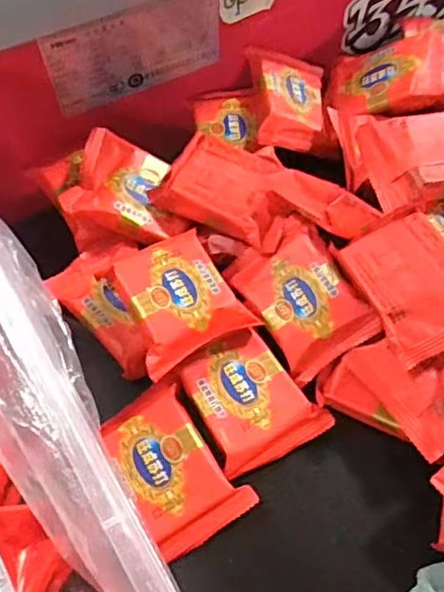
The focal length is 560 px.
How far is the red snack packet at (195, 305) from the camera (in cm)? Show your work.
Opposite edges: (147, 376), (254, 315)
Actual size ≈ 7.4 cm
Apparent size = sqrt((254 - 147)^2 + (376 - 315)^2) = 123 px
Distance = focal length * actual size / apparent size = 560 * 7.4 / 123 = 33.7 cm
